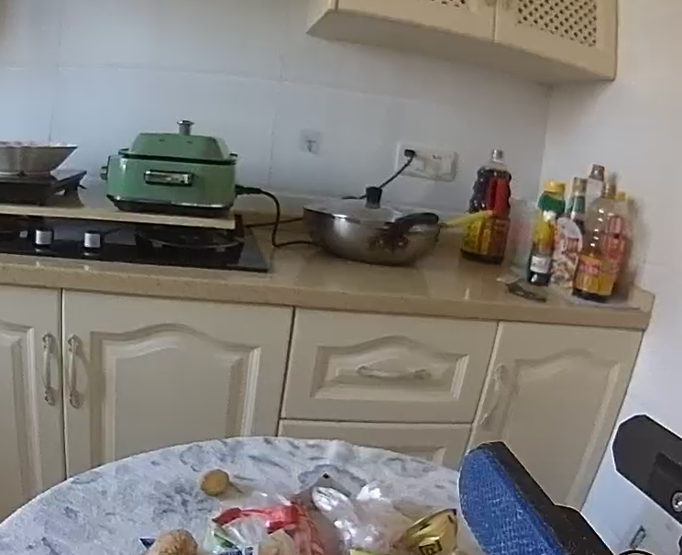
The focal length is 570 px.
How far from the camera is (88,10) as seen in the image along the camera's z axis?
1.186 metres

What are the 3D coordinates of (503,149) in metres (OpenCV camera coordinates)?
(0.457, -0.343, 1.526)

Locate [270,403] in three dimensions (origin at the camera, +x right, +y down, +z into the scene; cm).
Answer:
(-11.3, 20.8, 94.1)

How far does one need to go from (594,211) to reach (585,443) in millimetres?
495

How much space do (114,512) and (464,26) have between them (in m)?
1.089

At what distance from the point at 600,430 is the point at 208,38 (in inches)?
49.95

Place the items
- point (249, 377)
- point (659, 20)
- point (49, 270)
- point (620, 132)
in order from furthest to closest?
1. point (620, 132)
2. point (659, 20)
3. point (249, 377)
4. point (49, 270)

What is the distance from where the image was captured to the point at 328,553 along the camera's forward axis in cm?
42.3

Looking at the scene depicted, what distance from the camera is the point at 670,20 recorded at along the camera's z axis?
1063 mm

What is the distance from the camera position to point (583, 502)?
3.993ft

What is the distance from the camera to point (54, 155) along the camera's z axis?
100.5cm

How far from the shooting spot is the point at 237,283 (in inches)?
34.70

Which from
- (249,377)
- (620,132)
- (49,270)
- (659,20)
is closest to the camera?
(49,270)

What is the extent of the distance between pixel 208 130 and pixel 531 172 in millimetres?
891

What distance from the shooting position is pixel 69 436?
2.864 ft

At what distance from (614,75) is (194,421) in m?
1.216

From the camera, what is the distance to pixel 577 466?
46.07 inches

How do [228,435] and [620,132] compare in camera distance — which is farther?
[620,132]

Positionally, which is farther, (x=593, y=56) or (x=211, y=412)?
(x=593, y=56)

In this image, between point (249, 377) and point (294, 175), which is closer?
point (249, 377)

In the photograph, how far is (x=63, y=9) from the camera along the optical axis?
1170mm

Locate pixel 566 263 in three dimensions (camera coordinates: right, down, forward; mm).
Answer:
(494, -29, 1189)

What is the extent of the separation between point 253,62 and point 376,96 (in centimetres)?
31.7
